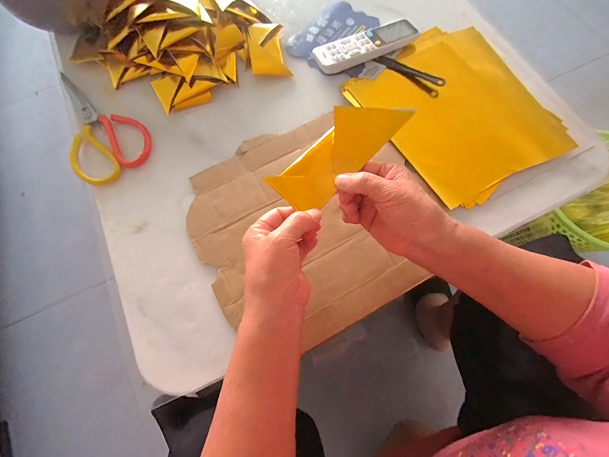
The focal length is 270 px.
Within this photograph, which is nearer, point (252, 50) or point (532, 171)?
point (532, 171)

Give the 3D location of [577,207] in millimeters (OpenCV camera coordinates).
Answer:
(584, -46, 588)

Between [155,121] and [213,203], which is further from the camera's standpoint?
[155,121]

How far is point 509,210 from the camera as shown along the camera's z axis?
372mm

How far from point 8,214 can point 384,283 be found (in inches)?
44.97

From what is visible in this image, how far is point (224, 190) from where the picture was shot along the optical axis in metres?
0.383

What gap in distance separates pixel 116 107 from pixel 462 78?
0.534m

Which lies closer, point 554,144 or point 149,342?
point 149,342

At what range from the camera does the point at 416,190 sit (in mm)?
255

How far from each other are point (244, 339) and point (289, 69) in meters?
0.415

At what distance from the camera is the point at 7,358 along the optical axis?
0.691 metres

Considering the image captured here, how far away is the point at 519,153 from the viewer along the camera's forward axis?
391 mm

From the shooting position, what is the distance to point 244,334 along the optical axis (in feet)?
0.754

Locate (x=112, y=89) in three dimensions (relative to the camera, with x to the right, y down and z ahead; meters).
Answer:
(-0.308, -0.224, 0.441)

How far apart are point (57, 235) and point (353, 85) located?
3.436 ft

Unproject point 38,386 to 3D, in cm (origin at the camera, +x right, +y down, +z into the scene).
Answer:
(-68.8, 40.8, 71.0)

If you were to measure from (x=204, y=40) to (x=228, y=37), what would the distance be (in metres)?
0.037

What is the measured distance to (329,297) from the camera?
335 millimetres

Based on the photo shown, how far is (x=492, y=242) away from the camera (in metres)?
0.257

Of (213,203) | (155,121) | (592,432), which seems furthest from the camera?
(155,121)

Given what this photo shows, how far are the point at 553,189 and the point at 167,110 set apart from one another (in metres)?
0.571

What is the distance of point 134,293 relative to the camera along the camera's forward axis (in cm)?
33.8

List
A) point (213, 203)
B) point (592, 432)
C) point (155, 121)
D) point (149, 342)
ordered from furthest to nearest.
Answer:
point (155, 121) → point (213, 203) → point (149, 342) → point (592, 432)
